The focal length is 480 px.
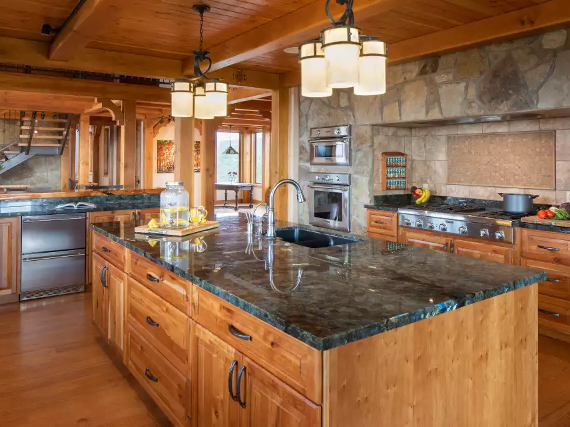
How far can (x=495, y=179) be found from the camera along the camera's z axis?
4684 mm

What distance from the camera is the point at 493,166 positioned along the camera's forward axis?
4692 mm

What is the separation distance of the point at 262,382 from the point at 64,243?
3898 mm

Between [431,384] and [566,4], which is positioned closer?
[431,384]

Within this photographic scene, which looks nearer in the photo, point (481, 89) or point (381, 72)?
point (381, 72)

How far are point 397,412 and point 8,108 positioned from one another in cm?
946

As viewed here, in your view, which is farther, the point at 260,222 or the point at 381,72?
the point at 260,222

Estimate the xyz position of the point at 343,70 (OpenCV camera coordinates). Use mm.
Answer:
(210, -514, 1731)

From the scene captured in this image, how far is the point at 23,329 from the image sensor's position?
391 cm

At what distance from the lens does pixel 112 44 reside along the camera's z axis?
15.4 ft

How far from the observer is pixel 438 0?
11.0ft

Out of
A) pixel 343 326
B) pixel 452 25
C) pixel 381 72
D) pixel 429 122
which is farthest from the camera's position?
pixel 429 122

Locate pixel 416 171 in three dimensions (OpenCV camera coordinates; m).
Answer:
(1.49, -0.47, 5.44)

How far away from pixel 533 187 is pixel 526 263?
932 mm

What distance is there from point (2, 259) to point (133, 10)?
2622 mm

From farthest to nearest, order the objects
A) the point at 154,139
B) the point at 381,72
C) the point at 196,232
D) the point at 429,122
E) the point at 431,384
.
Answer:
the point at 154,139, the point at 429,122, the point at 196,232, the point at 381,72, the point at 431,384

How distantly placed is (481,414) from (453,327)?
407 millimetres

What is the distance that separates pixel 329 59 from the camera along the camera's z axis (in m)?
1.75

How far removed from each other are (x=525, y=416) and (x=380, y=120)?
3.46m

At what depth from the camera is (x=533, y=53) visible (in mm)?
3696

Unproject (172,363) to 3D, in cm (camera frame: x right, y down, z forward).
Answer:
(-54, 71, 230)

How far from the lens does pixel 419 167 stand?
5409 millimetres

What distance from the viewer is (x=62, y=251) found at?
15.8 ft
